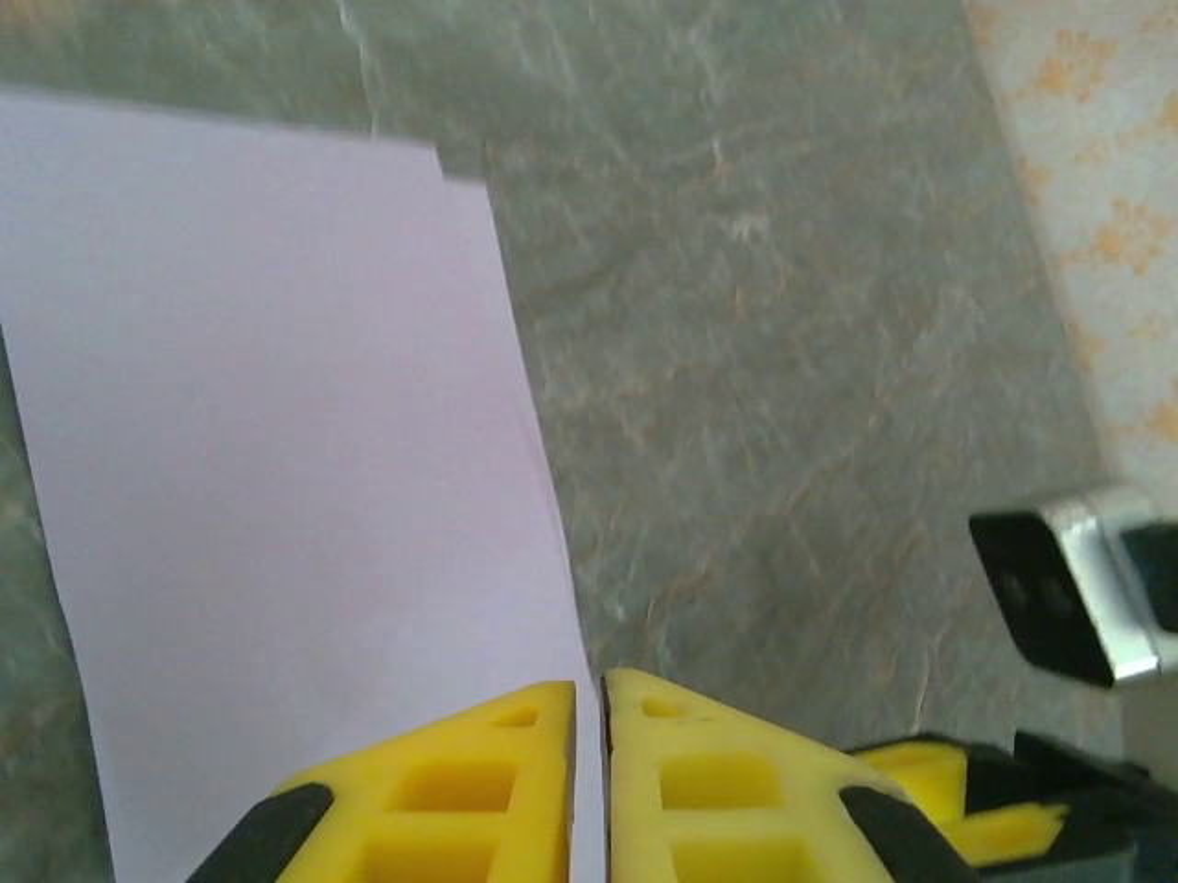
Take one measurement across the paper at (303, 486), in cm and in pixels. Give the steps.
True size ~ 9.9 cm
Endpoints: (46, 540), (538, 438)
Size in pixels = sqrt((538 - 46)**2 + (540 - 438)**2) = 502 px
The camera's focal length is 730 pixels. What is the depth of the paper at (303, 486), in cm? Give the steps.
Distance from the camera = focal length * true size / size in pixels = 730 * 9.9 / 502 = 14.4 cm
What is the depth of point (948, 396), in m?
0.34
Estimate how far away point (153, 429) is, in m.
0.12
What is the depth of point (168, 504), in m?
0.12
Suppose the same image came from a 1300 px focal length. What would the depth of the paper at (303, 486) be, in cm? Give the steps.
Distance from the camera = focal length * true size / size in pixels = 1300 * 9.9 / 502 = 25.6 cm
